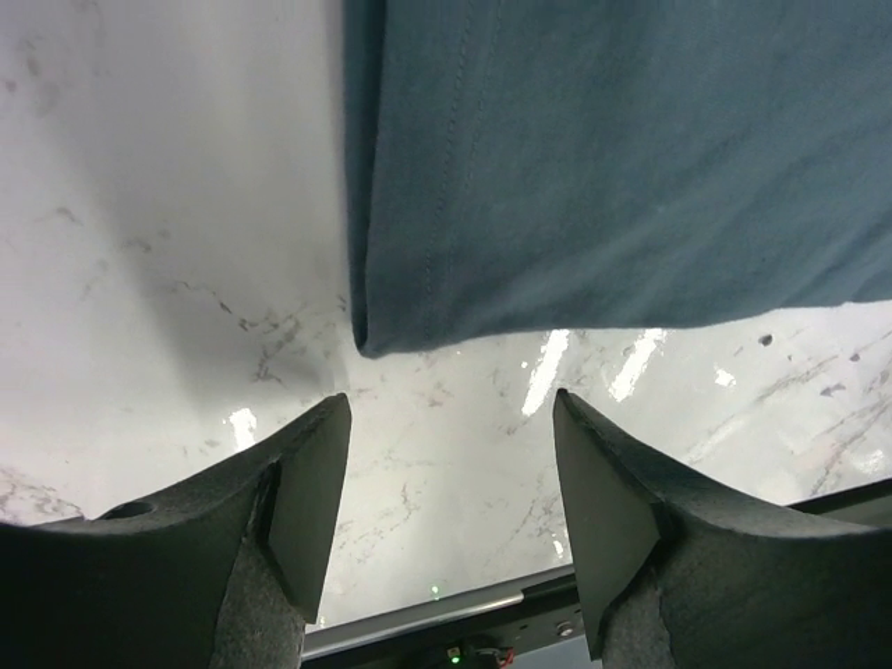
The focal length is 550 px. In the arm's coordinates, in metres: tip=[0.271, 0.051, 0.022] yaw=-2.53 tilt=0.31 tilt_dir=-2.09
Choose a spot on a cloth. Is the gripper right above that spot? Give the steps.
Cloth: pixel (567, 163)
Spot straight below the gripper: (432, 361)
Gap right in the picture: about 0.032 m
Gap up in the picture: about 0.060 m
Picture right, in the arm's axes = (cos(yaw), sin(yaw)) = (cos(-2.53), sin(-2.53)) = (-0.819, -0.574)
Picture up, in the arm's axes = (-sin(yaw), cos(yaw)) = (0.574, -0.819)
Move = gap right * picture right + gap up * picture up = 0.032 * (-0.819, -0.574) + 0.060 * (0.574, -0.819) = (0.008, -0.068) m
Goal = tip + move = (0.271, 0.051) + (0.008, -0.068) = (0.279, -0.017) m
Length of the move = sqrt(0.008^2 + (-0.068)^2) = 0.068 m
Lined up (within 0.02 m)? 0.068 >= 0.02, so no
